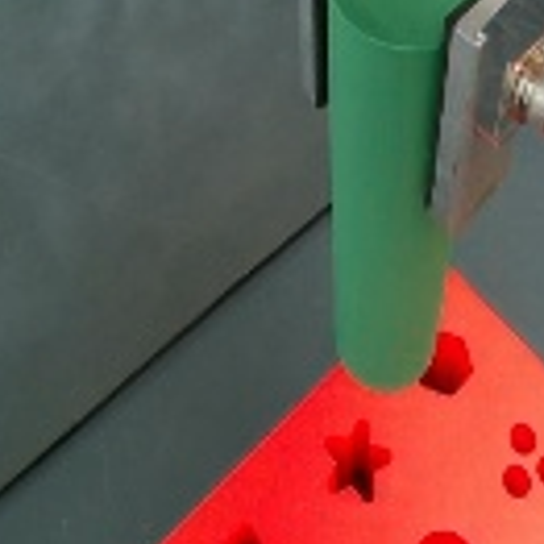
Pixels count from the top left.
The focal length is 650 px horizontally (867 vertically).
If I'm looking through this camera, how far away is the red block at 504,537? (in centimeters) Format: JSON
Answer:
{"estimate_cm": 32.7}
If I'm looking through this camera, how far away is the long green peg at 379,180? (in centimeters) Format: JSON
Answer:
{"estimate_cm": 13.8}
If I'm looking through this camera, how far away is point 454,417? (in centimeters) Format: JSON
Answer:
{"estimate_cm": 36.1}
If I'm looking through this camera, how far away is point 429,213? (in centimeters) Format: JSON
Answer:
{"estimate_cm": 14.5}
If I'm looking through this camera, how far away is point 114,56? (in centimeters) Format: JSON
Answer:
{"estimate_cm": 43.7}
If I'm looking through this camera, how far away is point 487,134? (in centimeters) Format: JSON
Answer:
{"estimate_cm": 11.6}
